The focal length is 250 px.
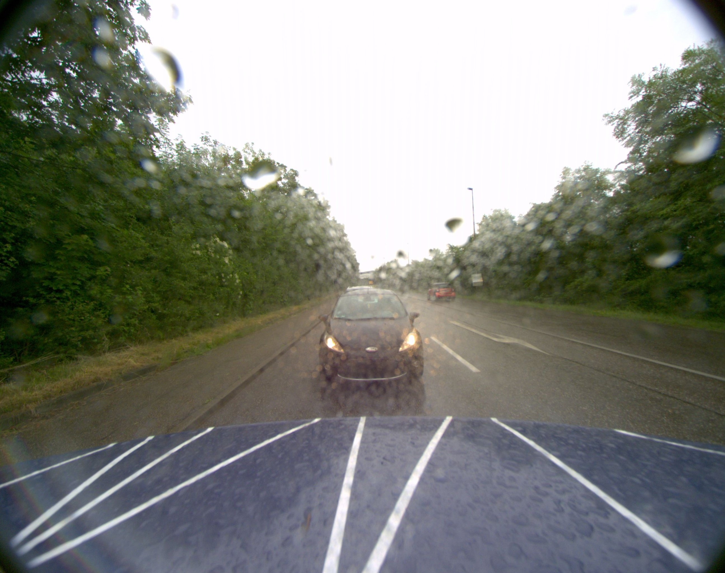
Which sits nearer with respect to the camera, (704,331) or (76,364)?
(76,364)

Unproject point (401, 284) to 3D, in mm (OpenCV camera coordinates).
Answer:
(9354, -1232, 63041)

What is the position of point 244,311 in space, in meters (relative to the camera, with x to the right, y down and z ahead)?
(-5.21, 0.96, 11.07)

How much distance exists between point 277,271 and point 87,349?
37.2 ft

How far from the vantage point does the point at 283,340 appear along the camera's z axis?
799 cm

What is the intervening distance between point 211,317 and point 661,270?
16.7 meters

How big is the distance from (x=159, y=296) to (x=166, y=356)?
81.6 inches

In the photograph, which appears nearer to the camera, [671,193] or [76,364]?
[76,364]

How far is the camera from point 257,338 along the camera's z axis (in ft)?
28.6

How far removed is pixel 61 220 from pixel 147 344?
314cm

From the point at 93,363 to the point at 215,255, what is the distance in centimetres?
571

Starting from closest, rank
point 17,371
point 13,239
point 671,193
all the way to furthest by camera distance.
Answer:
point 13,239 → point 17,371 → point 671,193

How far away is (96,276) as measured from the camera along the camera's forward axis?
497 cm

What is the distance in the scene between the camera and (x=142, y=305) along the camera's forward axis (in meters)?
6.47

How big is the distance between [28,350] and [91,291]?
1263 mm

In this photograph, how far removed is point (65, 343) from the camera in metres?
4.39

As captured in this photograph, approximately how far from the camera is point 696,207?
8327 millimetres

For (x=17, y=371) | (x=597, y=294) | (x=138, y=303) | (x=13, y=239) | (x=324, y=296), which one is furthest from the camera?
(x=324, y=296)

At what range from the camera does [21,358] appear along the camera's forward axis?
4337mm

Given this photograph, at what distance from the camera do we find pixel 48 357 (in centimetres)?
439

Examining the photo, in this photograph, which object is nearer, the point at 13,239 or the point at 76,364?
the point at 13,239

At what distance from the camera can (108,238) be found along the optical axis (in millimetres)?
5060

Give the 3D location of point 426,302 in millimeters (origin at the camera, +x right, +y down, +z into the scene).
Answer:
(5183, 1040, 21030)
